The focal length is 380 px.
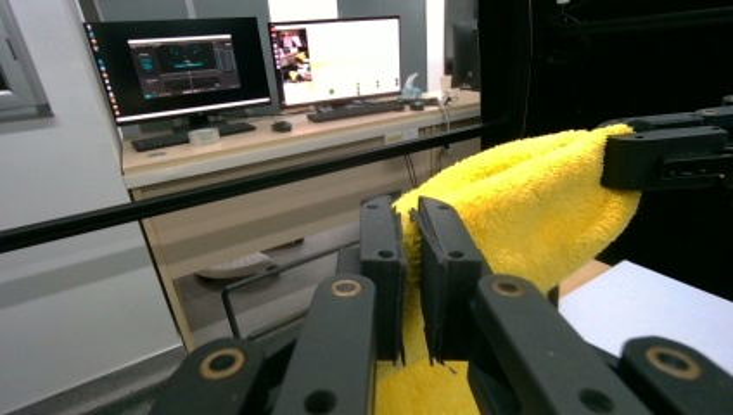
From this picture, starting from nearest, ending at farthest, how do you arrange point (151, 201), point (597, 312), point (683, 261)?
point (597, 312) < point (151, 201) < point (683, 261)

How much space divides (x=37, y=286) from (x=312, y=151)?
921 millimetres

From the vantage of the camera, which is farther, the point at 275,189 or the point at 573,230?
the point at 275,189

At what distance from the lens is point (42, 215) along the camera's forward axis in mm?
1015

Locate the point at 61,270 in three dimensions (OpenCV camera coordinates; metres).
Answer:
(-0.887, 0.186, 1.082)

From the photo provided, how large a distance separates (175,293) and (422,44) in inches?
108.58

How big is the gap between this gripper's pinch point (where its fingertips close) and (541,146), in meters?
0.087

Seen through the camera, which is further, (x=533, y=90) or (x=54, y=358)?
(x=533, y=90)

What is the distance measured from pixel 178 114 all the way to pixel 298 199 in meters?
0.598

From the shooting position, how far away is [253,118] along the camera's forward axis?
66.42 inches

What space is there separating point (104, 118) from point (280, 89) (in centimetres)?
71.8

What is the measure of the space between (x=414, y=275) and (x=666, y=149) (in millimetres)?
124

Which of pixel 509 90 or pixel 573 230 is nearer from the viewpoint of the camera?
pixel 573 230

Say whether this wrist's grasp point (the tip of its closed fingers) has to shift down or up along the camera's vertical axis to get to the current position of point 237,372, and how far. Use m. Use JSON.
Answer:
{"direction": "down", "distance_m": 0.017}

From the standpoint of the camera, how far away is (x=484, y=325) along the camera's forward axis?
0.064 meters

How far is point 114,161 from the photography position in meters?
1.073

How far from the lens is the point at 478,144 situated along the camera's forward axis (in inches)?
70.15

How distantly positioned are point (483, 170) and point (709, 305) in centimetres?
64.6

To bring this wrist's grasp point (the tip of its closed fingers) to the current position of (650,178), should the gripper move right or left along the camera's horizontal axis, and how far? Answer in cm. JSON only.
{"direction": "right", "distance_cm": 10.6}

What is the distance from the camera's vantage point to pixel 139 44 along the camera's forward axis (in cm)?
136.2

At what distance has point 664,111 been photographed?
1.214 meters

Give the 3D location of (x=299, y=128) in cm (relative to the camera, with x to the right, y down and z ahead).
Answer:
(-25.6, -30.6, 146.9)

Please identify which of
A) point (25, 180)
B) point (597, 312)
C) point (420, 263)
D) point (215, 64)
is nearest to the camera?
point (420, 263)

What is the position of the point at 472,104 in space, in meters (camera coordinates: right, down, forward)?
(0.504, -0.479, 1.751)

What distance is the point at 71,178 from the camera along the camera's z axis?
1.028 metres

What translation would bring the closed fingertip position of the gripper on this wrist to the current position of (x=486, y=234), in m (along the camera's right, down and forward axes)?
(0.028, 0.002, 0.008)

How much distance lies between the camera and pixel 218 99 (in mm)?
1545
